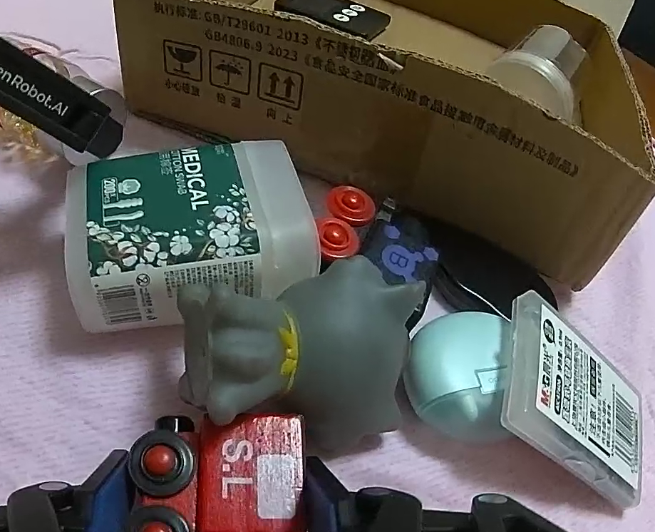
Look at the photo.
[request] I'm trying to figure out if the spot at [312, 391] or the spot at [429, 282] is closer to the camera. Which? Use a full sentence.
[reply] The spot at [312, 391] and the spot at [429, 282] differ in depth, and the closer of them is the spot at [312, 391].
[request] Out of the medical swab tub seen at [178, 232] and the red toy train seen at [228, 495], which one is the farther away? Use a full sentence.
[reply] Between the medical swab tub seen at [178, 232] and the red toy train seen at [228, 495], the more distant from the lens is the medical swab tub.
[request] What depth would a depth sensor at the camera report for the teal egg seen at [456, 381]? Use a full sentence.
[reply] The depth at the teal egg seen at [456, 381] is 6.9 in.
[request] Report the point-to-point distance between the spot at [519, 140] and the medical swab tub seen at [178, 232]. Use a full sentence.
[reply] Taking depth into account, the spot at [519, 140] and the medical swab tub seen at [178, 232] are 5.3 in apart.
